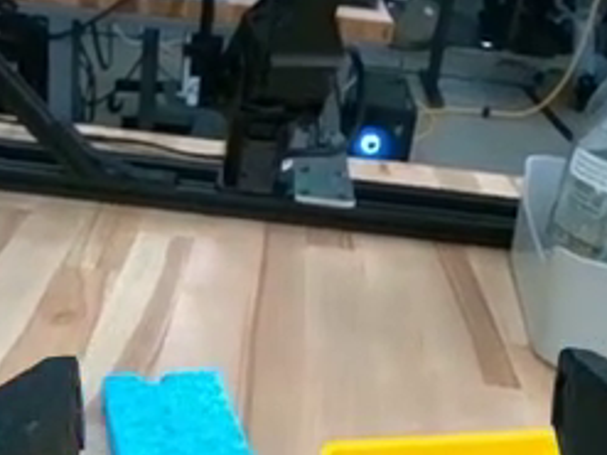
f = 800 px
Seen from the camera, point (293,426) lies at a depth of 429 millimetres.
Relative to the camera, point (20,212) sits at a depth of 621 millimetres.
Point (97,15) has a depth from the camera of 1647 millimetres.
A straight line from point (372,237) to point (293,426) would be 264 millimetres long.
